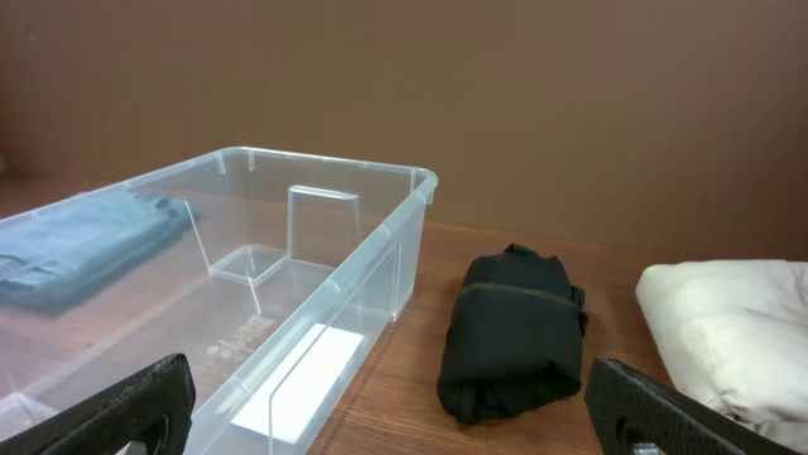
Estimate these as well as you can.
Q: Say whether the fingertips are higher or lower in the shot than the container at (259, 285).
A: Lower.
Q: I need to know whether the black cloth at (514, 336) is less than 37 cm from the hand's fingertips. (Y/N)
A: Y.
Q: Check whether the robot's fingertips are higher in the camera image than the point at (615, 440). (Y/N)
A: Y.
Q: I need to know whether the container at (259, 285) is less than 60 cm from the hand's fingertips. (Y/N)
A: Y.
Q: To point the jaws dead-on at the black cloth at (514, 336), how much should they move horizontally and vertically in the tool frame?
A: Right 8.8 cm; down 14.0 cm.
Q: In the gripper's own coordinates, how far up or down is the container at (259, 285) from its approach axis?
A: Down 18.5 cm.
